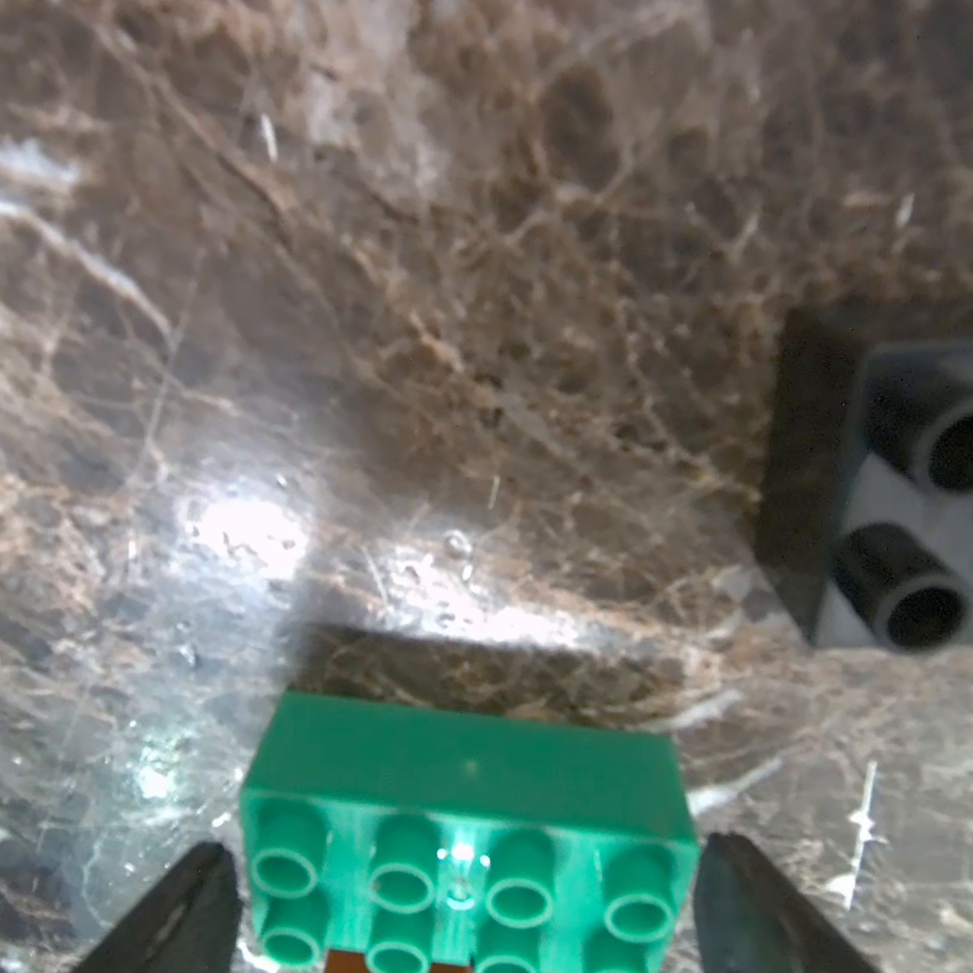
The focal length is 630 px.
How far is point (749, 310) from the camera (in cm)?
7.3
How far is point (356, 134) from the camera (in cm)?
6.9
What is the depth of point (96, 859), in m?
0.126
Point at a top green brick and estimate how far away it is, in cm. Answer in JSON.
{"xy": [482, 842], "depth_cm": 8.8}
